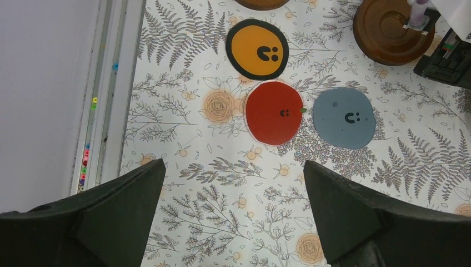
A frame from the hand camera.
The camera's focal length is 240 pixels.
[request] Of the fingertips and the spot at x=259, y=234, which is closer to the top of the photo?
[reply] the fingertips
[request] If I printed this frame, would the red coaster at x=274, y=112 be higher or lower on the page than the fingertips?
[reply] higher
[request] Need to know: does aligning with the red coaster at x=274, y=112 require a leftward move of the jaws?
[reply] no
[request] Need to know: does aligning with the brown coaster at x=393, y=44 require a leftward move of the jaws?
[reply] no
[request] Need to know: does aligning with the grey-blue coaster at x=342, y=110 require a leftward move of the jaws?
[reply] no
